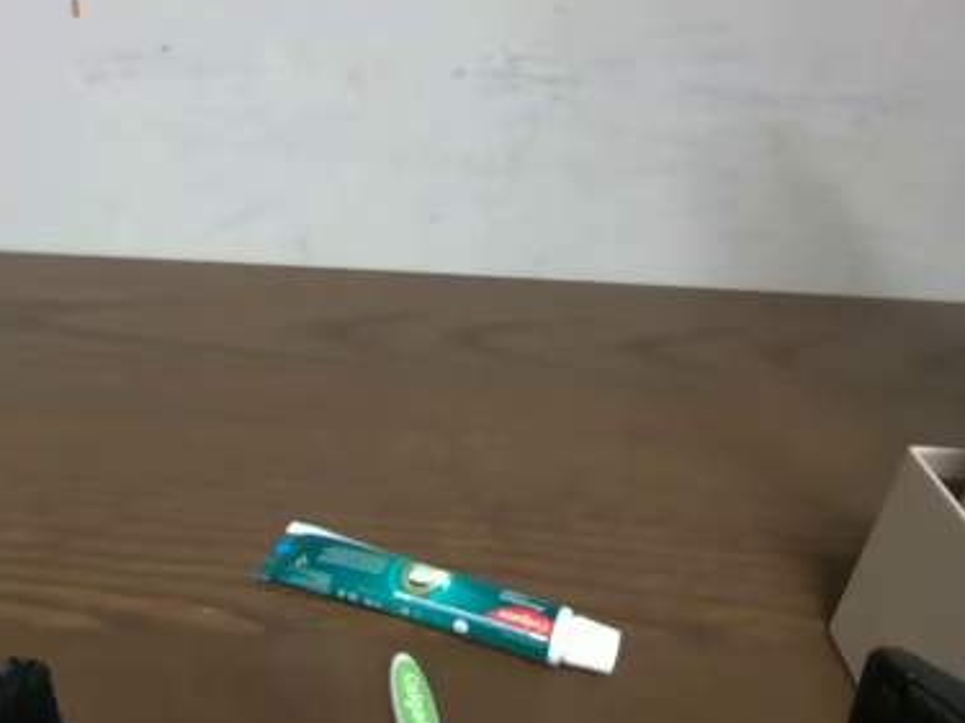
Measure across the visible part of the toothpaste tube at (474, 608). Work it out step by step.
True size ≈ 14.0 cm
Endpoints: (275, 549), (615, 651)
Size in the image = √((615 − 275)² + (651 − 549)²) = 355 px
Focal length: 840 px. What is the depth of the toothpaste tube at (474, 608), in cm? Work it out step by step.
Depth = focal length × true size / size in the image = 840 × 14.0 / 355 = 33.1 cm
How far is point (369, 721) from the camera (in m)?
0.287
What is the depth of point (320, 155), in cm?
57.1
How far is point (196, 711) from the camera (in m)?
0.285
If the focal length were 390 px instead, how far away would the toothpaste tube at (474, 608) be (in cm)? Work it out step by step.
Depth = focal length × true size / size in the image = 390 × 14.0 / 355 = 15.4 cm
